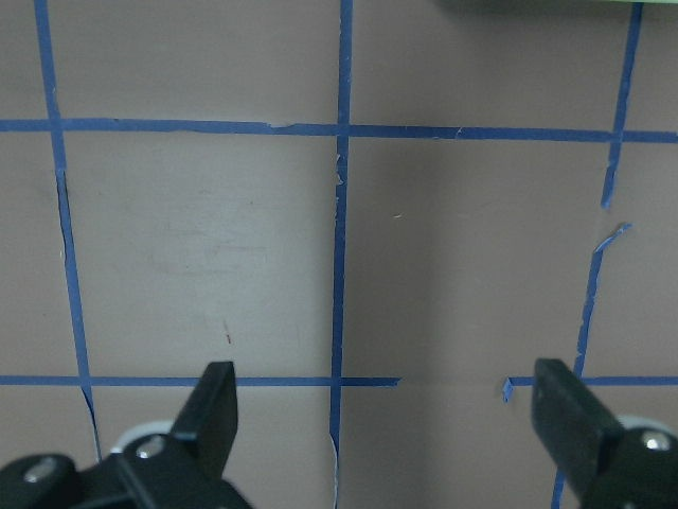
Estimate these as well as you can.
[request] How far apart, point to point, are the surface at <254, 24> and the blue tape grid at pixel <341, 212>?
[reply] 16.7 cm
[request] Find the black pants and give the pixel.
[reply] Not in view
